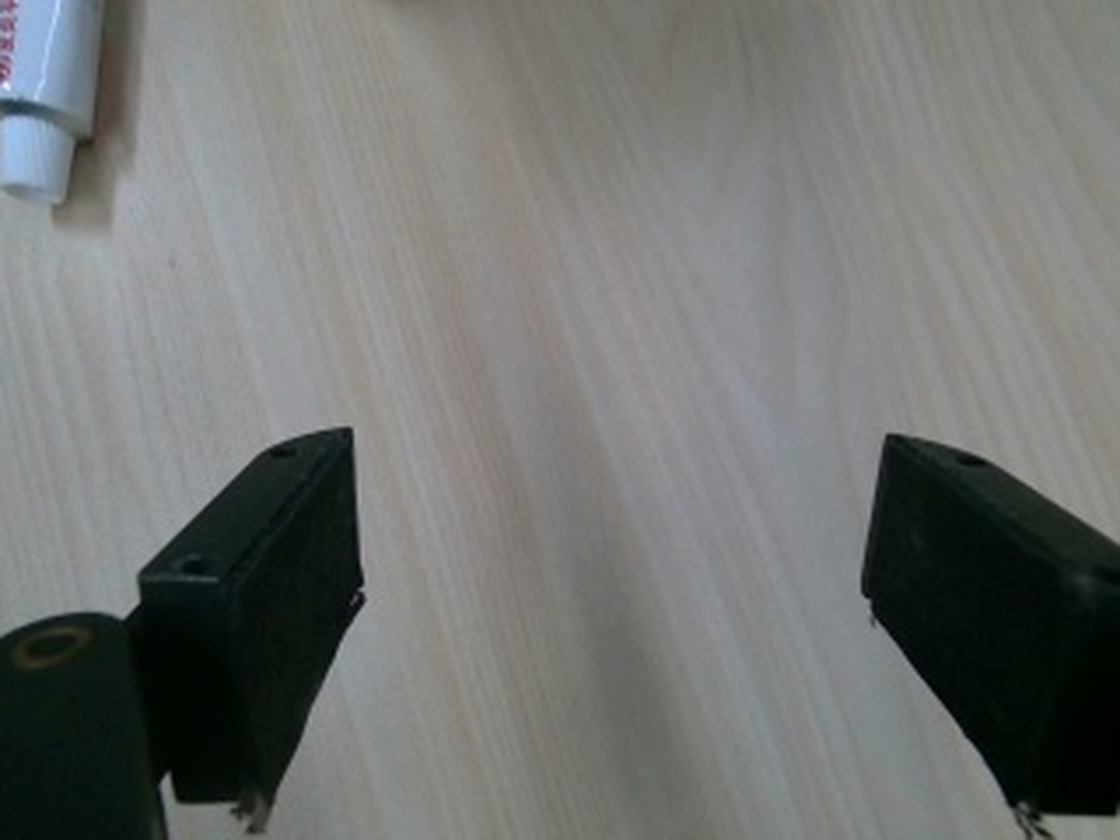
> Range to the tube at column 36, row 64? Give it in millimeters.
about 175 millimeters
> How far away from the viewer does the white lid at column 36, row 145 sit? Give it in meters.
about 0.177 meters
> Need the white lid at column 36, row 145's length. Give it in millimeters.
about 19 millimeters
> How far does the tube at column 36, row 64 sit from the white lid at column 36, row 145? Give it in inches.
about 0.7 inches
